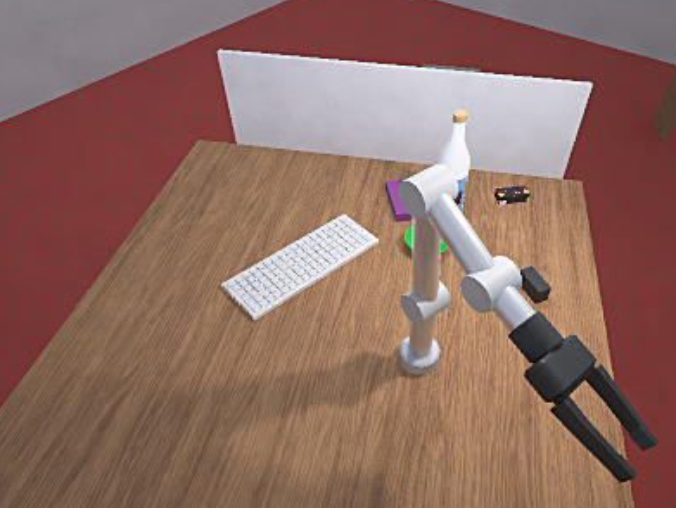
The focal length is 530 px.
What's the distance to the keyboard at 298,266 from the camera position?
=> About 1.22 m.
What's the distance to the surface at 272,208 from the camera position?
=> About 1.40 m.
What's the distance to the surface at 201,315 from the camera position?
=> About 1.16 m.
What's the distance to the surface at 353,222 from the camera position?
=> About 1.33 m.
